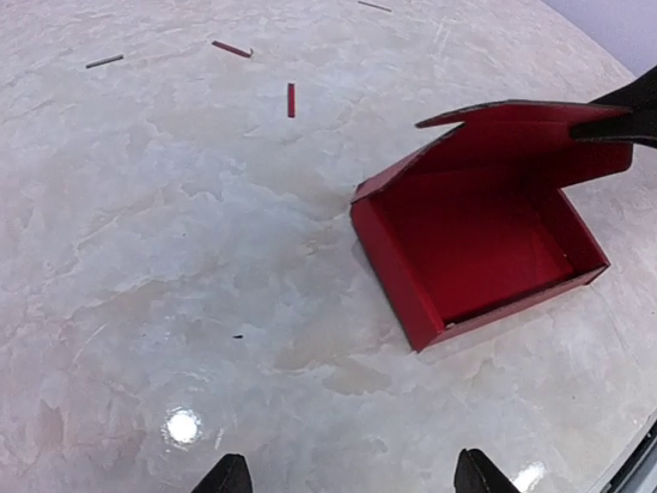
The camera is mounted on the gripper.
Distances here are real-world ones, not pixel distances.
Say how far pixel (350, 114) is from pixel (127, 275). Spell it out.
seventeen centimetres
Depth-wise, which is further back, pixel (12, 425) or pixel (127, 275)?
pixel (127, 275)
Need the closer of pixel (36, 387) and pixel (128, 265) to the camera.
pixel (36, 387)
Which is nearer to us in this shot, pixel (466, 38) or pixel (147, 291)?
pixel (147, 291)
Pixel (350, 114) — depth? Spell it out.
twenty-seven centimetres
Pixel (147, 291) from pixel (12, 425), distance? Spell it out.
nine centimetres
